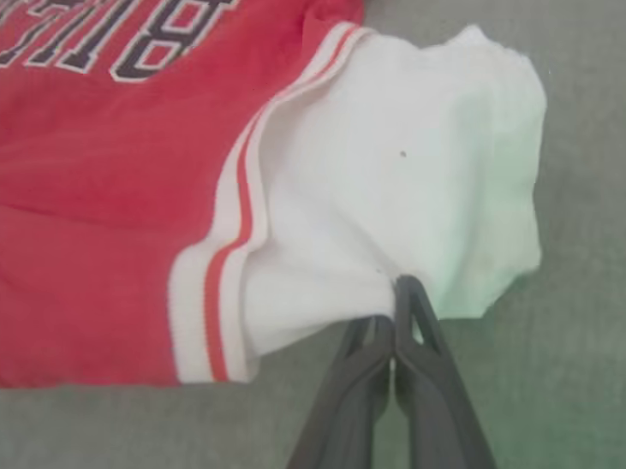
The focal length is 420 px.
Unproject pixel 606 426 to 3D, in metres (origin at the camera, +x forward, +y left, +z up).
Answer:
(0.118, -0.090, -0.060)

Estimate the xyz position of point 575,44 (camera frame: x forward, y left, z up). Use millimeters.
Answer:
(179, -124, 91)

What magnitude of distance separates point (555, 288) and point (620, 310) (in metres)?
0.022

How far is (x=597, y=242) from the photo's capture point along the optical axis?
13.9 cm

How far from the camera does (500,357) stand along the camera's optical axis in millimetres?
134

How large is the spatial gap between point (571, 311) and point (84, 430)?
176 mm

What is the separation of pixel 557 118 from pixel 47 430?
0.232 meters

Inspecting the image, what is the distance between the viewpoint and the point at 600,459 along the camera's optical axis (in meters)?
0.115

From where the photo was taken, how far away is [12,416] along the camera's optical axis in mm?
172

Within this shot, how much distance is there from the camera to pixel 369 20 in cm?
21.6

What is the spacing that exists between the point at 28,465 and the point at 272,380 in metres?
0.093

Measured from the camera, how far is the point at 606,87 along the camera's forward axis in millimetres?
165

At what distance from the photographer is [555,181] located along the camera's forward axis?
153 mm

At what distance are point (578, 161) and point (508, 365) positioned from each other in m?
0.087

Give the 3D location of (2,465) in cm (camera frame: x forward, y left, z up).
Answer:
(16.7, 11.0, -8.3)

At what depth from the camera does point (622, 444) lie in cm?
11.5

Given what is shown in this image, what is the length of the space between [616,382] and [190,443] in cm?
14.1

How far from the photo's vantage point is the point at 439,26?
0.668 feet
